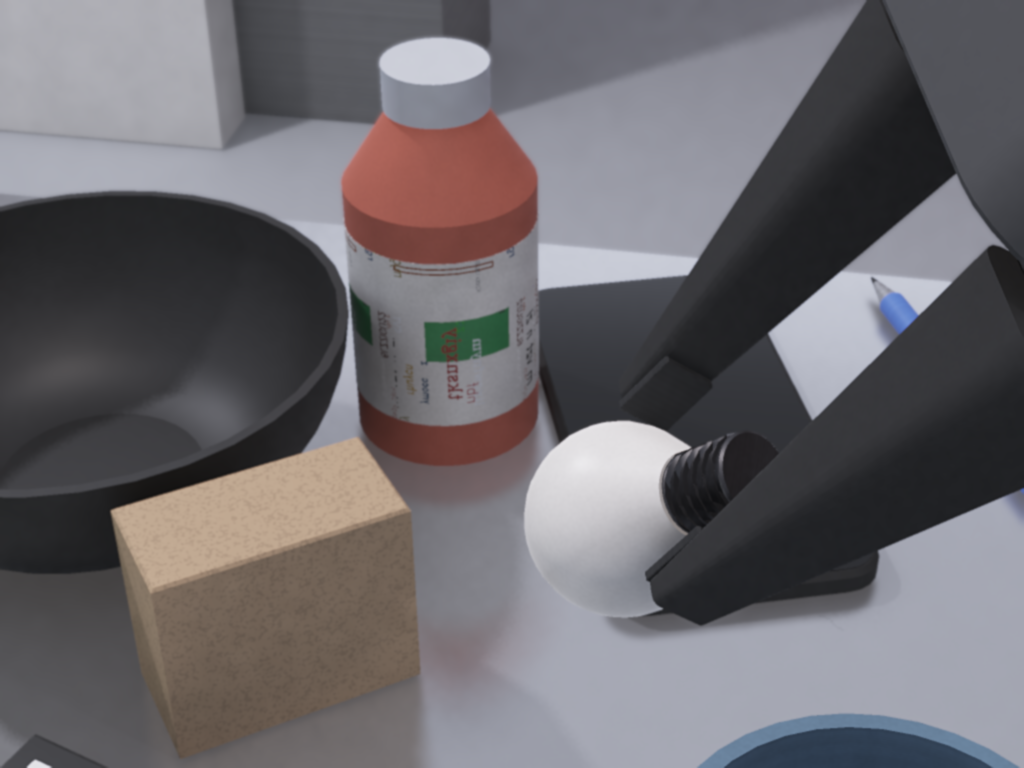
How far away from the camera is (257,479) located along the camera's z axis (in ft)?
1.377

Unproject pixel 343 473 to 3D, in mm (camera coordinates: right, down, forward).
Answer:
(-41, 22, 421)

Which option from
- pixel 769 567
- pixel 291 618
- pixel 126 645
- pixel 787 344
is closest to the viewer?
pixel 769 567

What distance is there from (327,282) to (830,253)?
206 millimetres

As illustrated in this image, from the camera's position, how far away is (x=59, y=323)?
1.773 feet

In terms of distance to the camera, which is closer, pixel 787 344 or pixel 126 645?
pixel 126 645

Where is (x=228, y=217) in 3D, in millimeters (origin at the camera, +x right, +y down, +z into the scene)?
(-87, -51, 529)

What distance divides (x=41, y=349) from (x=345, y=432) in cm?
10.0

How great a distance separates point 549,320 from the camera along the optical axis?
1.845 feet

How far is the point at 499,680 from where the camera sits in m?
0.440

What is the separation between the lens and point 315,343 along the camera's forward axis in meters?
0.507

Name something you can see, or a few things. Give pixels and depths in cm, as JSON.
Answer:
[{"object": "bottle", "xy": [442, 263], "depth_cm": 47.3}]

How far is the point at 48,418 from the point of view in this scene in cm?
52.7

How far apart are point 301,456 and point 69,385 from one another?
14.0cm

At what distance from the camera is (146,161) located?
2.250m

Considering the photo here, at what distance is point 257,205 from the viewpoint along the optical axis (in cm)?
215.1

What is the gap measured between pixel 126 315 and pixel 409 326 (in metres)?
0.109

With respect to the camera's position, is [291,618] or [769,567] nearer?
[769,567]
